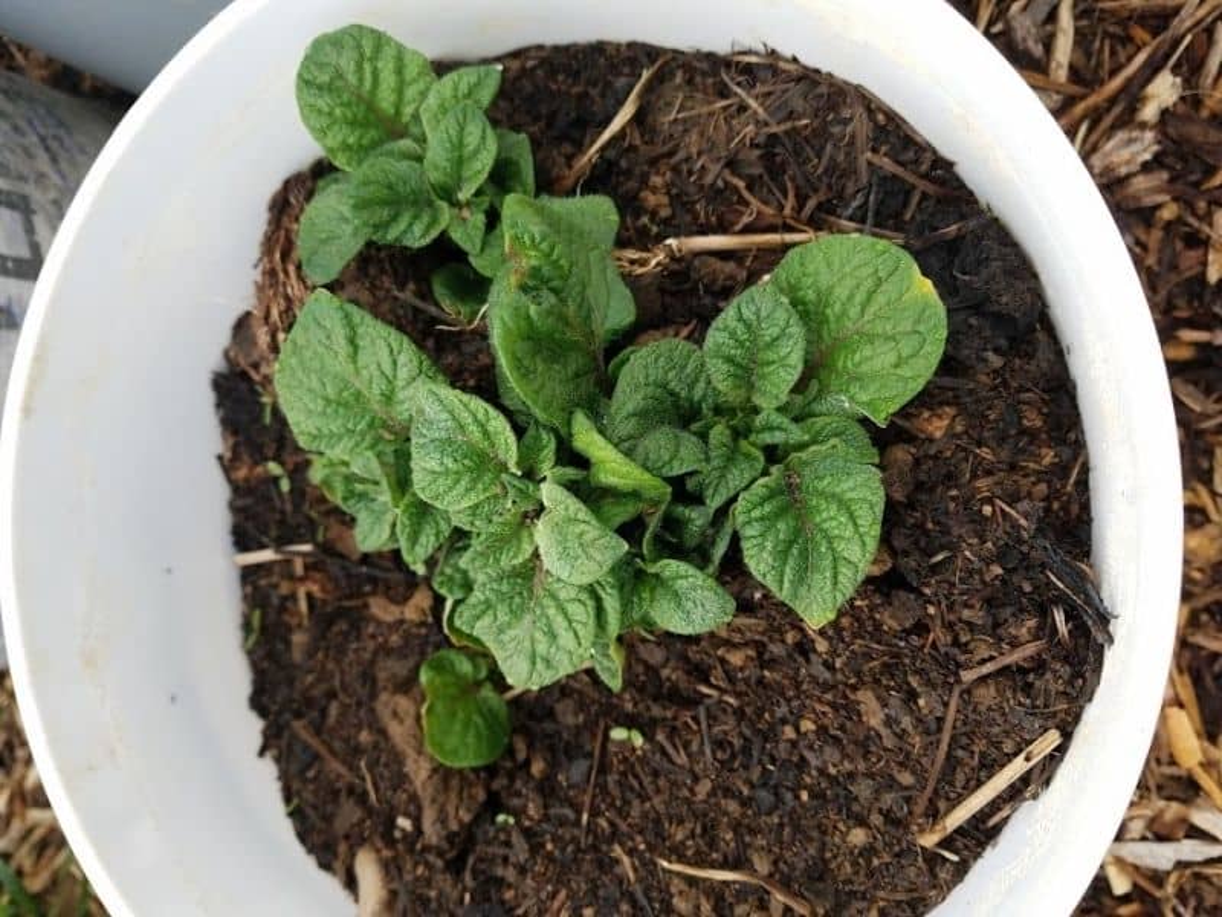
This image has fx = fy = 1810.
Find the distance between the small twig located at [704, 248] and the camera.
565 mm.
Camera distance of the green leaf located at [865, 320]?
513 mm.
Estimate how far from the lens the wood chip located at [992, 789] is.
540 mm.
